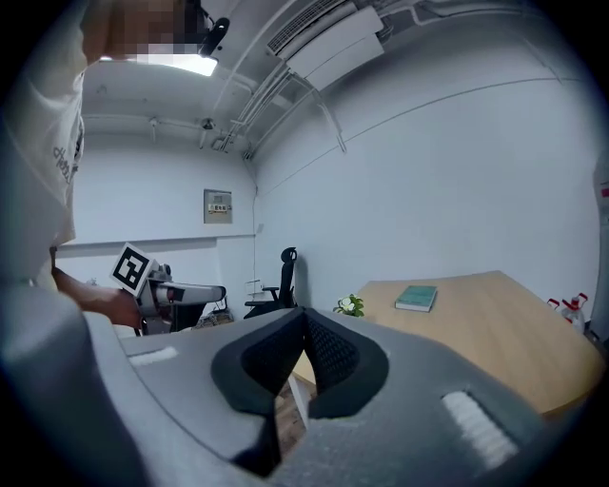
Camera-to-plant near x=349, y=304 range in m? Somewhere near 0.51 m.
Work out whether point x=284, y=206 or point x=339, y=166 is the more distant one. It would be point x=284, y=206.
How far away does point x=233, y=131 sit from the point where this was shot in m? Point x=233, y=131 sits about 1.72 m away.
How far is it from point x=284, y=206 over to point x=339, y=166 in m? Roughly 0.91 m.
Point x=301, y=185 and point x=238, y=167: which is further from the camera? Point x=238, y=167, by depth.
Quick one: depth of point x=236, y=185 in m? Close to 2.19 m.
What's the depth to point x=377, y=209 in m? Depth: 1.11 m.
